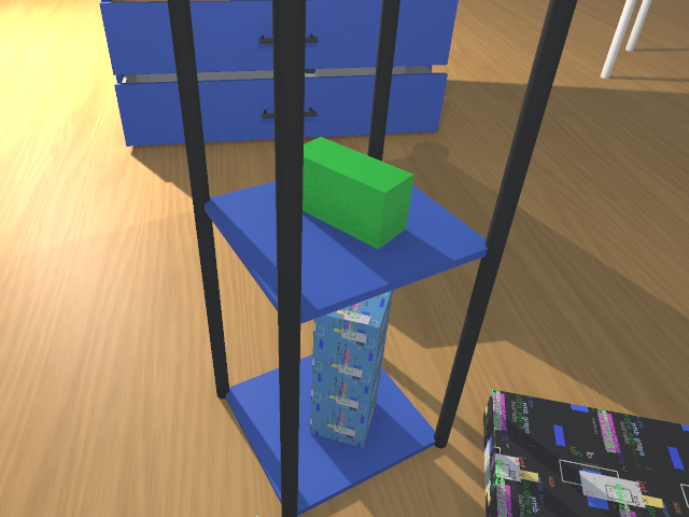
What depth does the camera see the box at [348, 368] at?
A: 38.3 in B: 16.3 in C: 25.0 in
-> C
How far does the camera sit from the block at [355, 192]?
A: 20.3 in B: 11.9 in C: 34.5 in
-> A
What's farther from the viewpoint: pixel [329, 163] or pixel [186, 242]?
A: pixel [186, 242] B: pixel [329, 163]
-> A
